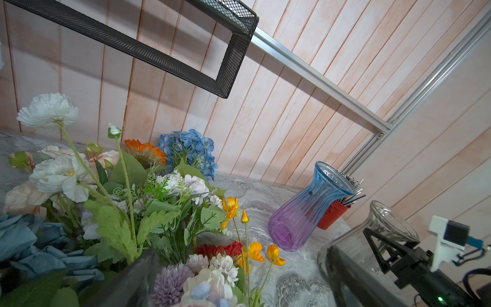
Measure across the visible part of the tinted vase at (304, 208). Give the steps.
Actual size ≈ 23.4 cm
Edge pixels: (273, 241), (340, 173)
Size in pixels = √((340 - 273)² + (241 - 173)²) = 95 px
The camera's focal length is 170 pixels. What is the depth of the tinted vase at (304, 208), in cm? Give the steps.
Depth = focal length × actual size / size in pixels = 170 × 23.4 / 95 = 41.9 cm
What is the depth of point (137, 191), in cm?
28.1
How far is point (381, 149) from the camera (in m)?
0.74
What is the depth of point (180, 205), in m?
0.29
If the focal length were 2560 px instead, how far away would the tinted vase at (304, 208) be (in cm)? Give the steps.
Depth = focal length × actual size / size in pixels = 2560 × 23.4 / 95 = 630.6 cm
